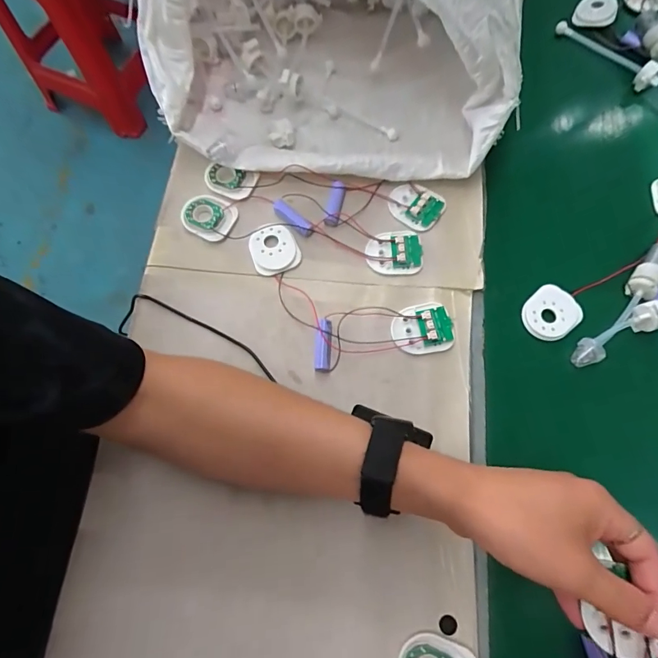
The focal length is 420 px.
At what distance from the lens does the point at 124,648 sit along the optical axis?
333 millimetres

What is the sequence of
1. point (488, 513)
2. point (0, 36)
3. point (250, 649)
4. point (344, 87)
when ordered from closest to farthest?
point (488, 513)
point (250, 649)
point (344, 87)
point (0, 36)

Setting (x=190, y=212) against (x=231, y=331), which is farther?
(x=190, y=212)

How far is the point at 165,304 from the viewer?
1.372ft

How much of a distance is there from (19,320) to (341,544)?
28.8cm

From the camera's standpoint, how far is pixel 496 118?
41.3cm

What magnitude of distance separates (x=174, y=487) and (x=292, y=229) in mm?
272

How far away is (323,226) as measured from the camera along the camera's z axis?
44.7 centimetres

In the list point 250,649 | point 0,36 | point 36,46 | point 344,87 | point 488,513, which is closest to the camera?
point 488,513

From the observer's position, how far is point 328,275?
430mm

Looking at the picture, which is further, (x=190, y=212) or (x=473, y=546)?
(x=190, y=212)

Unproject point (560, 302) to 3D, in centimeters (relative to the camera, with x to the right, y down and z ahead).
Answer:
(23.2, -2.6, 41.7)

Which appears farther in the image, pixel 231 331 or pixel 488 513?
pixel 231 331

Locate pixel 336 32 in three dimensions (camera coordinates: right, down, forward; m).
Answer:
(0.009, -0.394, 0.555)

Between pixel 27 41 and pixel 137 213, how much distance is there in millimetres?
685

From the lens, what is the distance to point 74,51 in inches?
53.64

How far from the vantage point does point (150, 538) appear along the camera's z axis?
1.167 feet

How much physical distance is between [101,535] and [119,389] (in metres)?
0.163

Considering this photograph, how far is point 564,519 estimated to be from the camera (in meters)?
0.246

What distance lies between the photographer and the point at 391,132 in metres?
0.477

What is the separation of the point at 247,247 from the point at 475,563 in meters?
0.358

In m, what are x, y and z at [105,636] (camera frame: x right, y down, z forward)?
(-0.179, 0.246, 0.334)

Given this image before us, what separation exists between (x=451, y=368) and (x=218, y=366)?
0.674 ft
